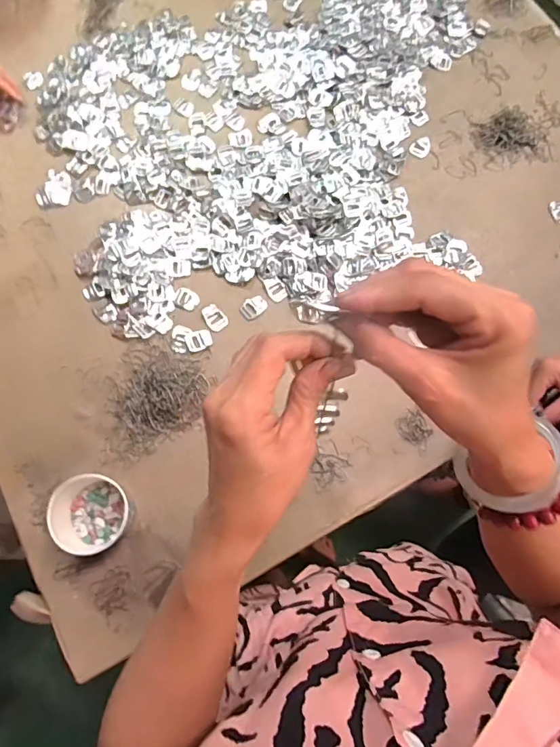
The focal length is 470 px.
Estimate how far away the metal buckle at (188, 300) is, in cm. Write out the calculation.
Endpoints: (175, 293), (199, 304)
Real size ≈ 4.0 cm
Size in the image = √((199 - 175)² + (304 - 293)²) = 26 px
Distance from the camera = focal length × real size / size in the image = 470 × 4.0 / 26 = 72.3 cm
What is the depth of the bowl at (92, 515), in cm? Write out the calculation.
Endpoints: (46, 515), (129, 515)
Real size ≈ 10.9 cm
Size in the image = 129 - 46 = 83 px
Distance from the camera = focal length × real size / size in the image = 470 × 10.9 / 83 = 61.7 cm
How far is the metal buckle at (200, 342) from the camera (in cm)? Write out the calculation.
Endpoints: (186, 344), (212, 337)
Real size ≈ 4.1 cm
Size in the image = √((212 - 186)² + (344 - 337)²) = 27 px
Distance from the camera = focal length × real size / size in the image = 470 × 4.1 / 27 = 71.4 cm
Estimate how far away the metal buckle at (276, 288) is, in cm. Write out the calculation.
Endpoints: (269, 278), (279, 302)
Real size ≈ 4.1 cm
Size in the image = √((279 - 269)² + (302 - 278)²) = 26 px
Distance from the camera = focal length × real size / size in the image = 470 × 4.1 / 26 = 74.1 cm
